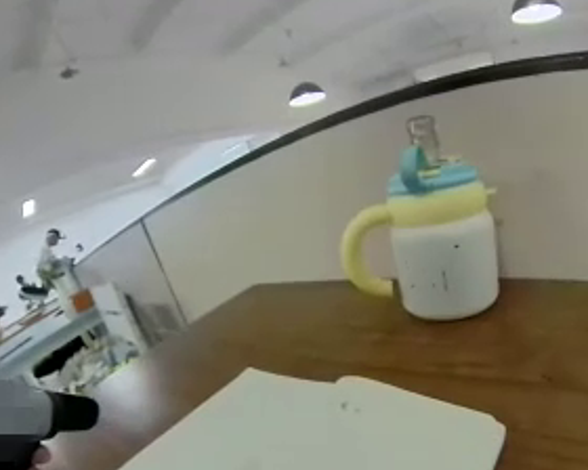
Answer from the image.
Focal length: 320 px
> Depth order question: does the spot at (72,208) come after the spot at (376,179) going away from the camera?
Yep
> The spot at (412,284) or the spot at (362,410): which one is farther away from the camera?
The spot at (412,284)
> How far back from the lens is the spot at (265,290)? [centimetres]
66.9 cm
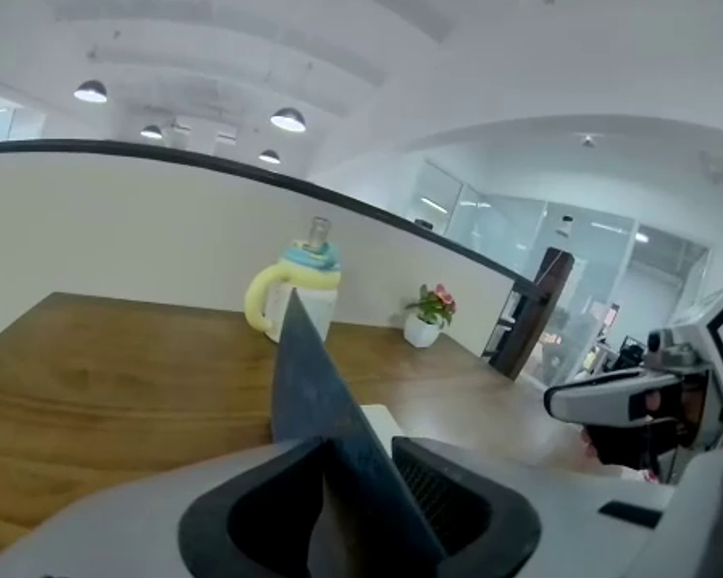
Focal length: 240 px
> Depth order question: does the spot at (507,184) come after the spot at (572,252) going away from the camera?
Yep
> The spot at (554,147) or the spot at (392,409): which one is farther away from the camera?
The spot at (554,147)
> How far back from the lens is the spot at (236,247)? [centimetres]
42.5 cm
